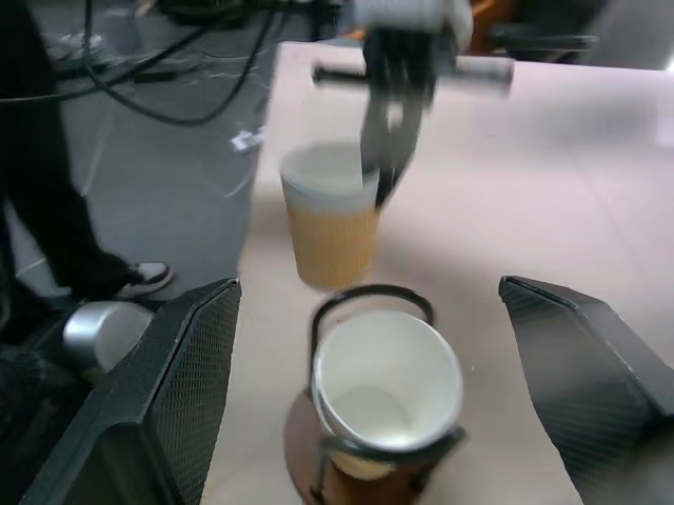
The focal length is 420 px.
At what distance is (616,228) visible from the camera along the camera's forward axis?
0.447 metres

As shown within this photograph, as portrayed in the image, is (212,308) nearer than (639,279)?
Yes

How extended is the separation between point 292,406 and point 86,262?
0.925m

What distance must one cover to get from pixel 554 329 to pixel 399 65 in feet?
0.595

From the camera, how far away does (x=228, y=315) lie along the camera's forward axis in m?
0.093

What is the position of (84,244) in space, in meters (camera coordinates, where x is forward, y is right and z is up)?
(0.989, -0.593, 0.018)

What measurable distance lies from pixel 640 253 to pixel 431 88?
34.5cm

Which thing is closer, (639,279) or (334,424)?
(334,424)

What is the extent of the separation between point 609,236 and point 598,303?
0.440 meters

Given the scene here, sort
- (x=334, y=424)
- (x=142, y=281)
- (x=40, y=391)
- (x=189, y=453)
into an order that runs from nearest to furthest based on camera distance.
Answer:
(x=189, y=453), (x=334, y=424), (x=40, y=391), (x=142, y=281)

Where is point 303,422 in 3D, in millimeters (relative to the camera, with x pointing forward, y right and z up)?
(282, -19, -116)

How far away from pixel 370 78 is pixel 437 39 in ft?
0.130

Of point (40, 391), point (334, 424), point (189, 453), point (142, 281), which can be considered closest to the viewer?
point (189, 453)

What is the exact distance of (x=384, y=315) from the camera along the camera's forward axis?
21.2 centimetres

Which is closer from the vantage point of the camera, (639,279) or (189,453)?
(189,453)

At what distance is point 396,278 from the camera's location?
37.0 centimetres

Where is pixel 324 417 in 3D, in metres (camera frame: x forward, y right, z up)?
(0.199, -0.003, -0.080)

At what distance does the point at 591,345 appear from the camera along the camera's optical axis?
0.070 meters

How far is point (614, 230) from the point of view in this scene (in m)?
0.444

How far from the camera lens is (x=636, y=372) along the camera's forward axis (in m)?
0.062

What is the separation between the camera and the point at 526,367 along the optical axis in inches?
3.51

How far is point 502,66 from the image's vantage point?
0.240 m
